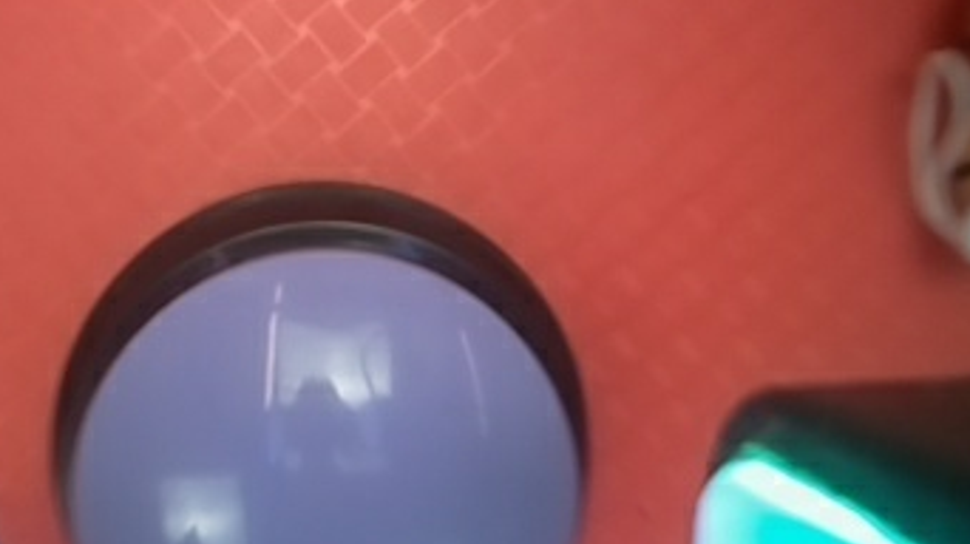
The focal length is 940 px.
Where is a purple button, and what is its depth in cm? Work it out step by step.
Pixel: (319, 446)
Opposite edges: (60, 468), (582, 468)
Size in pixels = 582 - 60 = 522 px
Physical size ≈ 7.3 cm
Depth = focal length · physical size / size in pixels = 940 · 7.3 / 522 = 13.1 cm
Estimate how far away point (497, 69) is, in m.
0.161
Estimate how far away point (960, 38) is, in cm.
16.5
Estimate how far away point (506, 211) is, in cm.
16.1
